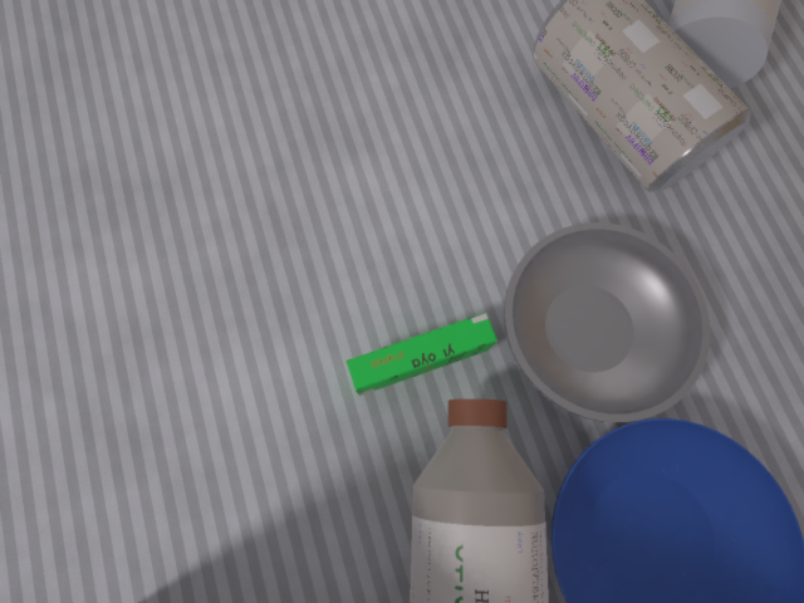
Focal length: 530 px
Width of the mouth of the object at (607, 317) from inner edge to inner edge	10 cm
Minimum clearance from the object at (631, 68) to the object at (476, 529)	16 cm
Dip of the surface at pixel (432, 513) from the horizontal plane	49°
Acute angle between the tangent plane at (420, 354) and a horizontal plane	0°
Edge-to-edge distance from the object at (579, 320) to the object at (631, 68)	3 cm
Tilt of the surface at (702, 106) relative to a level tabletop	10°
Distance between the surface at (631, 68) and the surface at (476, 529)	26 cm
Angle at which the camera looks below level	75°
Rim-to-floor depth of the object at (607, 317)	3 cm
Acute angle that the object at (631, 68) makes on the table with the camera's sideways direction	56°
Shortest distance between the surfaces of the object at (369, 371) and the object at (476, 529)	2 cm
